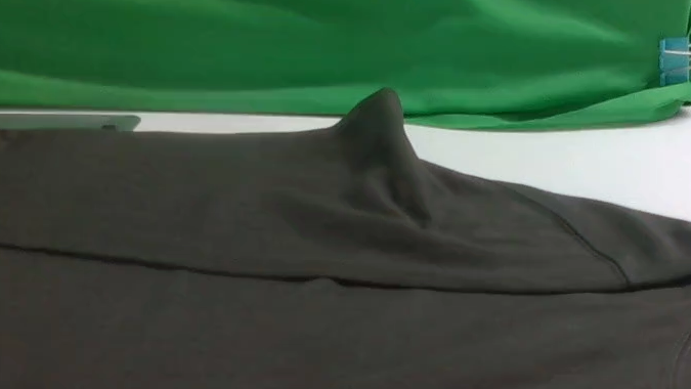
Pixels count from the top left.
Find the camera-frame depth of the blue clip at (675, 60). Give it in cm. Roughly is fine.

About 64 centimeters

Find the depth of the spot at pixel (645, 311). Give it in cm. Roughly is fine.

About 43 centimeters

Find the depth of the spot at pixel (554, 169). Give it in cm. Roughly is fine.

About 58 centimeters

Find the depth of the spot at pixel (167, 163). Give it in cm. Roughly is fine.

About 63 centimeters

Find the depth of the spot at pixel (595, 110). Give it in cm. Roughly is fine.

About 64 centimeters

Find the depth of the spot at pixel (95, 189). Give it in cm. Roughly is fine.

About 60 centimeters

